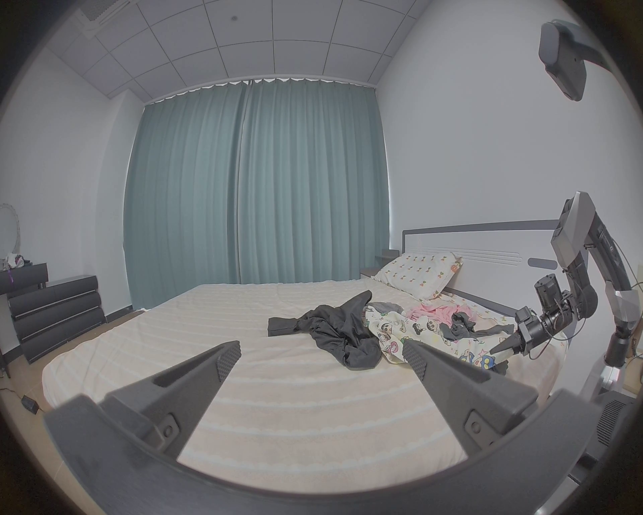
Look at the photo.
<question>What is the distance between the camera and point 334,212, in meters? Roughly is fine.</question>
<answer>About 1.8 meters from the camera.</answer>
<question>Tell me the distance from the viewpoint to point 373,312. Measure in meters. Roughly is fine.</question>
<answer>Approximately 0.6 meters.</answer>
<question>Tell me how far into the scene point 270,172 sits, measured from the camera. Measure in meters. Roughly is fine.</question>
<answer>The depth is 1.7 meters.</answer>
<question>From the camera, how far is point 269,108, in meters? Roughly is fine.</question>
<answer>About 1.6 meters from the camera.</answer>
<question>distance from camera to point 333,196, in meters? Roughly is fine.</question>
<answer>Roughly 1.8 meters.</answer>
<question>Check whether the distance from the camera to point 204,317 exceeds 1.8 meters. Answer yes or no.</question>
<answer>No.</answer>
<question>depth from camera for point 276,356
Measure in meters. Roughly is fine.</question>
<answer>Close to 0.5 meters.</answer>
